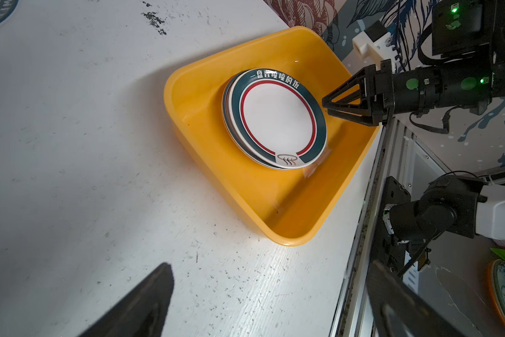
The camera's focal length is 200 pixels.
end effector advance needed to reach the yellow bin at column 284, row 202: 0.194 m
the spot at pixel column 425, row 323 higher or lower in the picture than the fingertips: lower
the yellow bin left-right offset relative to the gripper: 0.026 m to the right
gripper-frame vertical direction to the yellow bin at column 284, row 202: down
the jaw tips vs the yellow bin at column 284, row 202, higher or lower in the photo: lower
